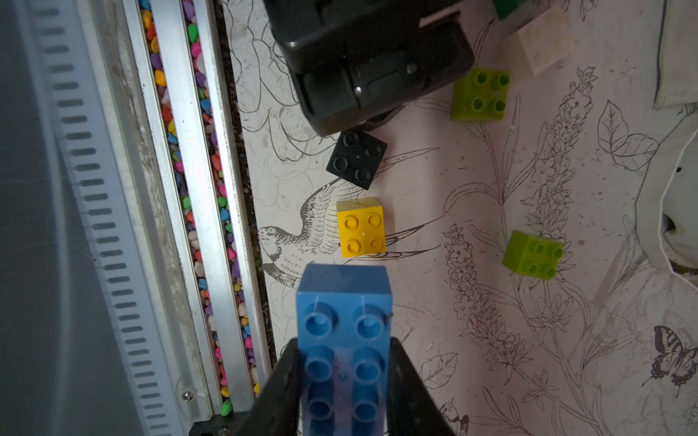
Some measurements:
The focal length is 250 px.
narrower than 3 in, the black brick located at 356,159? yes
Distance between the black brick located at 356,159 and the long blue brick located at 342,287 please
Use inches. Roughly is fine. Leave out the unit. 4
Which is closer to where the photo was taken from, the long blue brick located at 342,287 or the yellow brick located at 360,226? long blue brick
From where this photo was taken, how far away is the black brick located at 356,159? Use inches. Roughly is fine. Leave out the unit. 6
